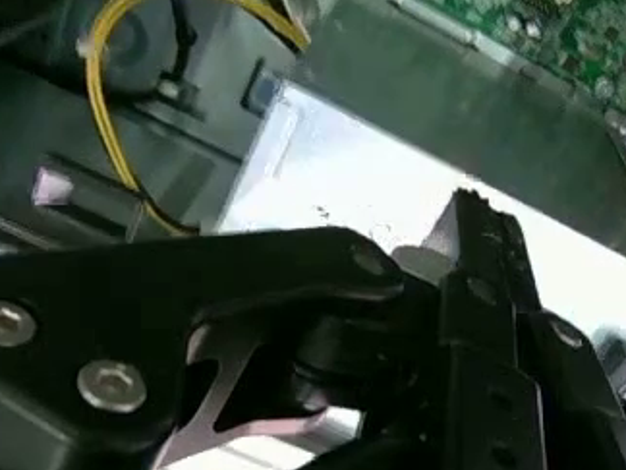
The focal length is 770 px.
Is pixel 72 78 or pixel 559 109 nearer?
pixel 559 109

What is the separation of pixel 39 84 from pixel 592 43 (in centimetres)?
24.3

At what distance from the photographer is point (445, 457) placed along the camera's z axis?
0.251 feet

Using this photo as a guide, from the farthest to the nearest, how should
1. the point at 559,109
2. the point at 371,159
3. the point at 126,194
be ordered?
the point at 559,109 > the point at 126,194 > the point at 371,159

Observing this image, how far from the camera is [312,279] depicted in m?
0.105

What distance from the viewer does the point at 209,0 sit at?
1.144ft

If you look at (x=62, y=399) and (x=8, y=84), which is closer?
(x=62, y=399)

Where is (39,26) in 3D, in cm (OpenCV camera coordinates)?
(-11.6, -8.9, 35.3)

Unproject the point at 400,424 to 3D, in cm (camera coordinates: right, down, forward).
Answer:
(1.2, 2.5, 10.0)

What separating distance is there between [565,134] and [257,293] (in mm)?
224

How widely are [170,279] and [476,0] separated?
0.264 meters

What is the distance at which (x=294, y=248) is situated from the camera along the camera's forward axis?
110mm

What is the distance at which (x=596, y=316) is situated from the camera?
0.219 m

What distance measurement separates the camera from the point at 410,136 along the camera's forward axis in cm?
21.1

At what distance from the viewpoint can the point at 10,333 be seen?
77mm

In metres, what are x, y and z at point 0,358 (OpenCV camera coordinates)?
(-0.028, 0.012, 0.074)

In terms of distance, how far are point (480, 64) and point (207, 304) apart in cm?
25.9

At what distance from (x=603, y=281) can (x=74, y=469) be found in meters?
0.178

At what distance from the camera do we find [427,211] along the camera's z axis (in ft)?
0.697

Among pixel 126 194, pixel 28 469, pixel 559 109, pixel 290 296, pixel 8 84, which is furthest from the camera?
pixel 8 84

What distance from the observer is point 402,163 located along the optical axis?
20.8 cm

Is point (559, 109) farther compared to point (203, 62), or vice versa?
point (203, 62)
